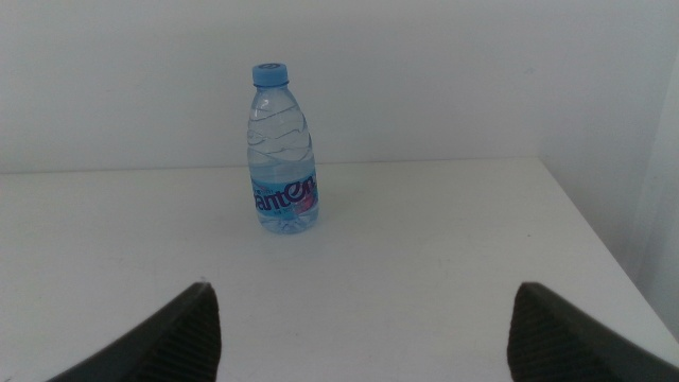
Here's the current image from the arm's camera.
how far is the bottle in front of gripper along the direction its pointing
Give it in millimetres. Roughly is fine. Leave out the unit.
340
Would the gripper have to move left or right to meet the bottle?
left
